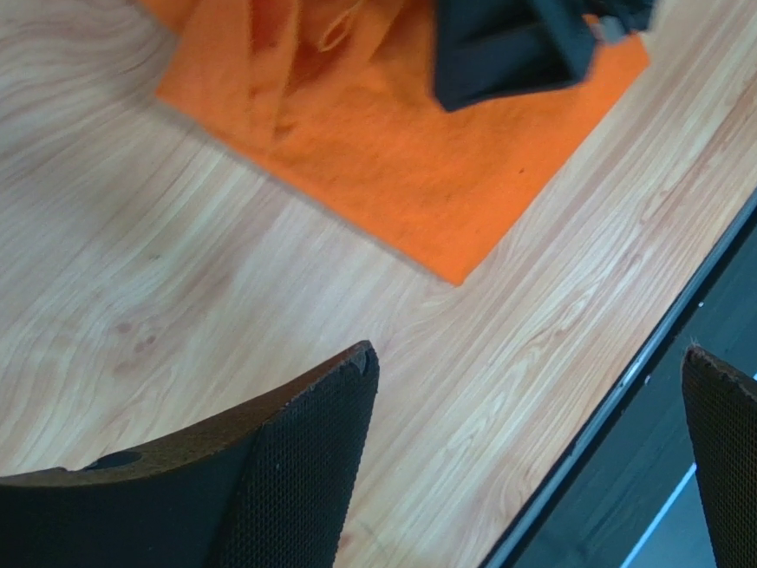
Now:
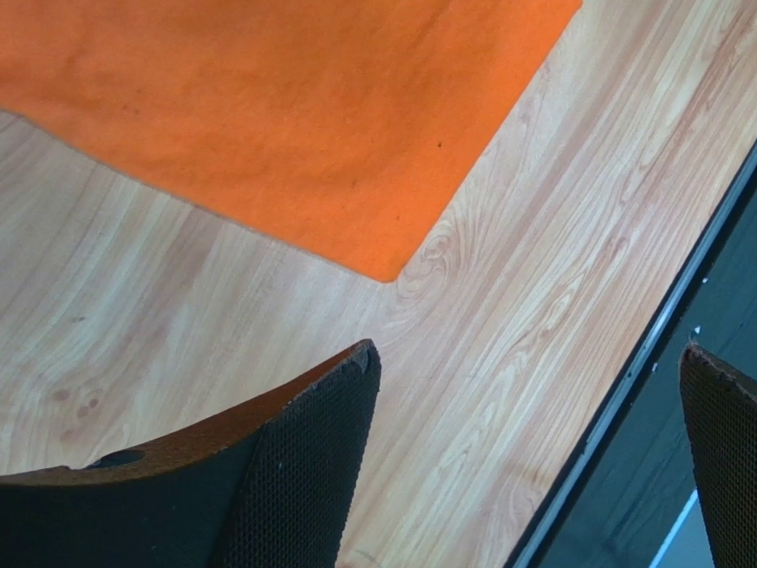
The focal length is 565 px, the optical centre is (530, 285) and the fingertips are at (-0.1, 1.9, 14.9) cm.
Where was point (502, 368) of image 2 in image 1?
[517, 360]
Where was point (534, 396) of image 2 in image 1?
[539, 392]
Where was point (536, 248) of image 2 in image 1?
[563, 252]
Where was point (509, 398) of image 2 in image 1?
[517, 390]
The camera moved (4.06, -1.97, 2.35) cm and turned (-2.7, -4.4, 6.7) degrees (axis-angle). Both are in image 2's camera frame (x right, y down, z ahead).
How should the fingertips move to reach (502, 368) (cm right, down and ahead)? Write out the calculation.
Match in image 1: (517, 360)
Lens distortion: small
With the camera's turn undone = (517, 360) rotated by (2.7, 4.4, -6.7) degrees = (568, 332)
Parallax in x = 568 - 502 = 66 px
Pixels from centre = 568 - 530 = 38 px
Depth = (focal length * move right - pixels from centre * move ahead) / parallax = (565 * 4.06 - 38 * 2.35) / 66 = (2293.9 - 89.3) / 66 = 2204.6 / 66 = 33.4 cm
Right of the camera = (x - centre x) * depth / focal length = (502 - 530) * 33.4 / 565 = -1.7 cm
Down from the camera = (y - centre y) * depth / focal length = (368 - 285) * 33.4 / 565 = 4.9 cm
From the fingertips = (right, down, depth) - fingertips = (-1.7, 4.9, 33.4) - (-0.1, 1.9, 14.9) = (-1.6, 3.0, 18.5) cm
Between the fingers? no
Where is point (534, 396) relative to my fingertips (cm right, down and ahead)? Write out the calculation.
Match in image 1: (539, 392)
Lens distortion: small
With the camera's turn undone = (539, 392) rotated by (2.7, 4.4, -6.7) degrees = (593, 361)
Parallax in x = 593 - 534 = 59 px
Pixels from centre = 593 - 530 = 63 px
Depth = (focal length * move right - pixels from centre * move ahead) / parallax = (565 * 4.06 - 63 * 2.35) / 59 = (2293.9 - 148.05) / 59 = 2145.85 / 59 = 36.4 cm
Right of the camera = (x - centre x) * depth / focal length = (534 - 530) * 36.4 / 565 = 0.3 cm
Down from the camera = (y - centre y) * depth / focal length = (396 - 285) * 36.4 / 565 = 7.2 cm
From the fingertips = (right, down, depth) - fingertips = (0.3, 7.2, 36.4) - (-0.1, 1.9, 14.9) = (0.4, 5.3, 21.5) cm
Between the fingers? no
